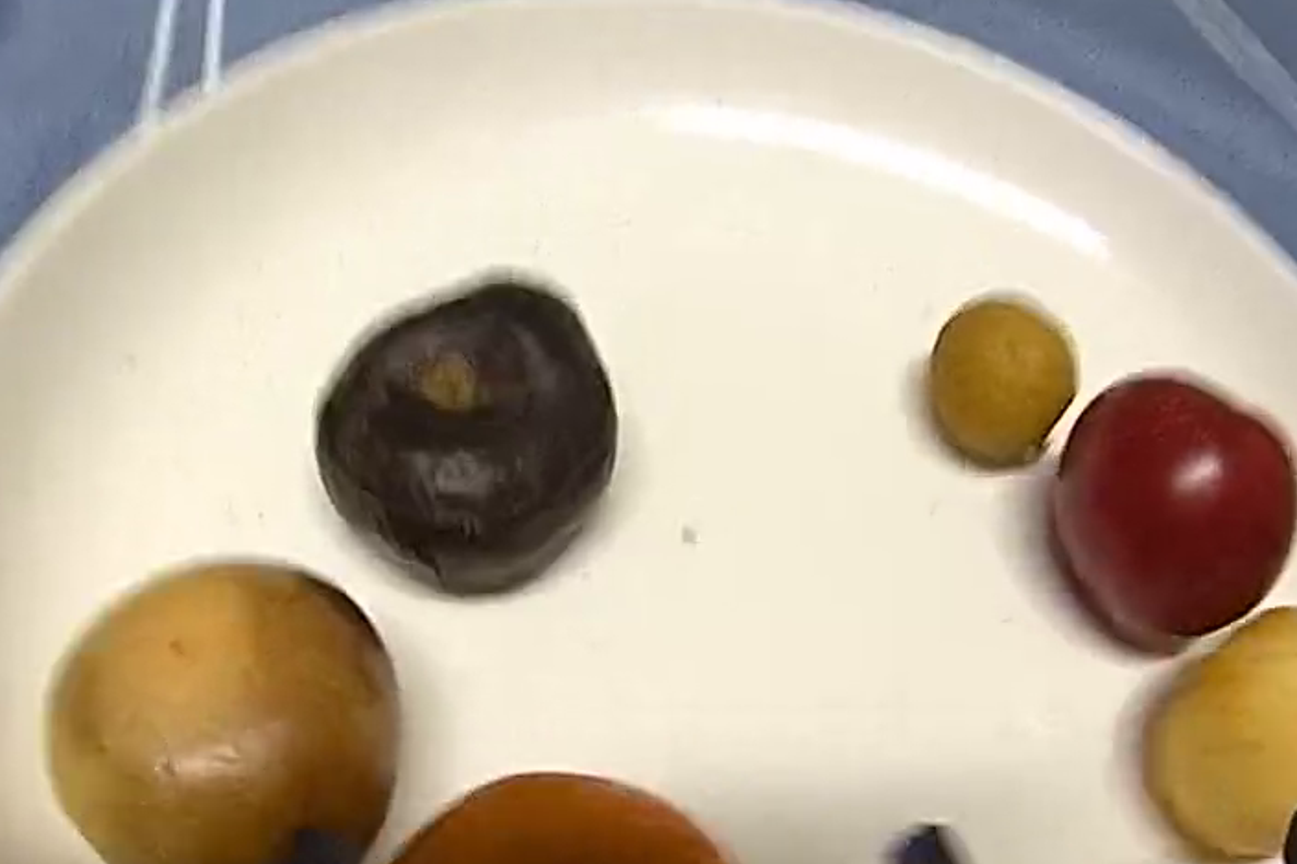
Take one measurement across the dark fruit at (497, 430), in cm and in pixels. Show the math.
Physical size ≈ 4.3 cm
Edges: (337, 511), (607, 376)
Size in pixels = √((607 - 337)² + (511 - 376)²) = 302 px
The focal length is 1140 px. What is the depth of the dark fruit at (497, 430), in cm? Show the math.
Depth = focal length × physical size / size in pixels = 1140 × 4.3 / 302 = 16.2 cm
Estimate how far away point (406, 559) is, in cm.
15.7
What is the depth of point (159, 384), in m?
0.170
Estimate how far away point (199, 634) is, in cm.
12.4
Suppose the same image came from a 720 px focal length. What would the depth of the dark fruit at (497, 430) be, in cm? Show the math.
Depth = focal length × physical size / size in pixels = 720 × 4.3 / 302 = 10.3 cm
